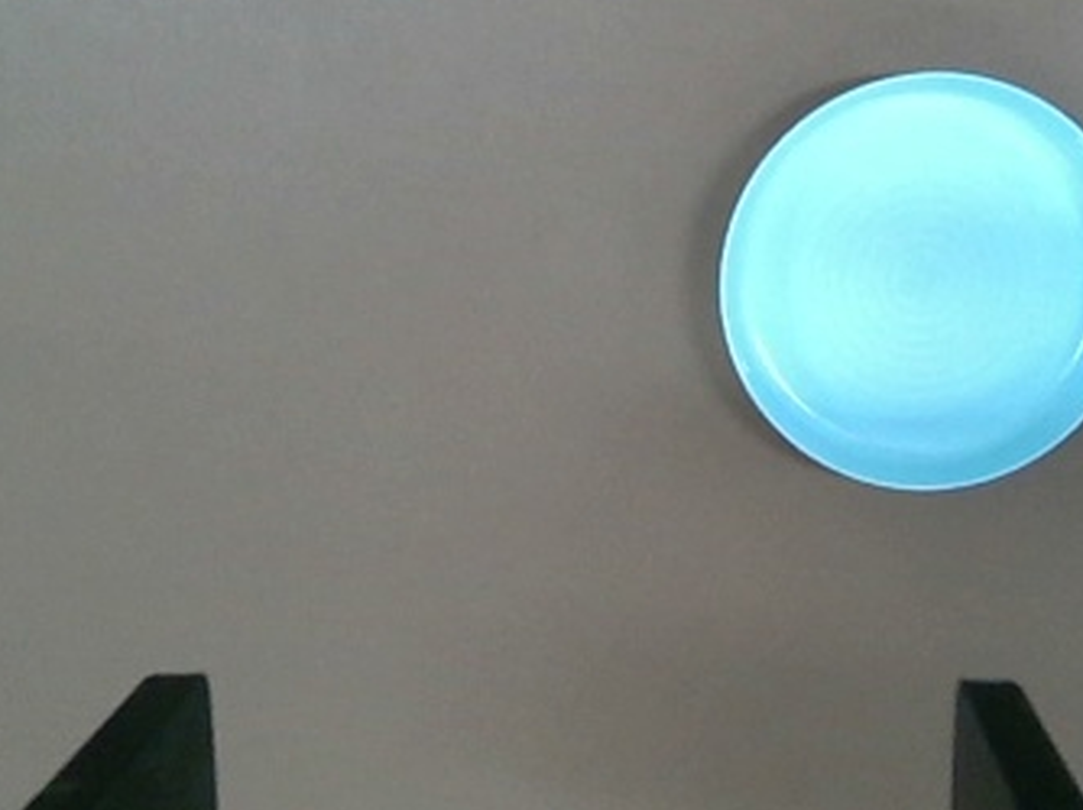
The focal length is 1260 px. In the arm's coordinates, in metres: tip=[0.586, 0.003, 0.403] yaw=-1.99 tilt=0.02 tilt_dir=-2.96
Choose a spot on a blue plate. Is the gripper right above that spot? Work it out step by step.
Blue plate: at (928, 247)
Where the gripper would land: (628, 317)
Offset right in the picture ≈ 0.135 m
Offset up in the picture ≈ 0.029 m
Picture right, in the arm's axes = (cos(yaw), sin(yaw)) = (cos(-1.99), sin(-1.99)) = (-0.407, -0.913)
Picture up, in the arm's axes = (-sin(yaw), cos(yaw)) = (0.913, -0.407)
Move = offset right × picture right + offset up × picture up = 0.135 × (-0.407, -0.913) + 0.029 × (0.913, -0.407) = (-0.028, -0.135) m
Goal = tip + move = (0.586, 0.003) + (-0.028, -0.135) = (0.558, -0.132) m
Length of the move = √((-0.028)² + (-0.135)²) = 0.138 m
Lined up (within 0.02 m)? 0.138 ≥ 0.02, so no
